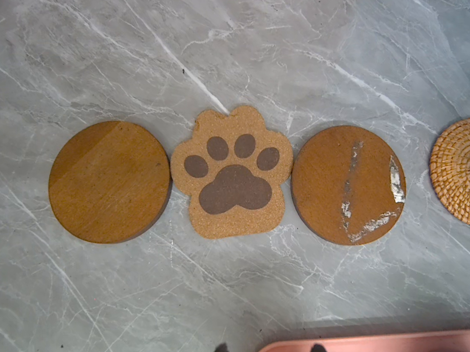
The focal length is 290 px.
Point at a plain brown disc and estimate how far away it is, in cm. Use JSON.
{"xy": [108, 181], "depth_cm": 26.4}
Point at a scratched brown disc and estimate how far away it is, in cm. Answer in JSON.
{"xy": [346, 183], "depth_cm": 27.1}
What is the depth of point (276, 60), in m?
0.305
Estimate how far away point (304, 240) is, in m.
0.271
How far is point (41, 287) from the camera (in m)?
0.257
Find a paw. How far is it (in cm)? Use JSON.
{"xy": [232, 175], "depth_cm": 27.3}
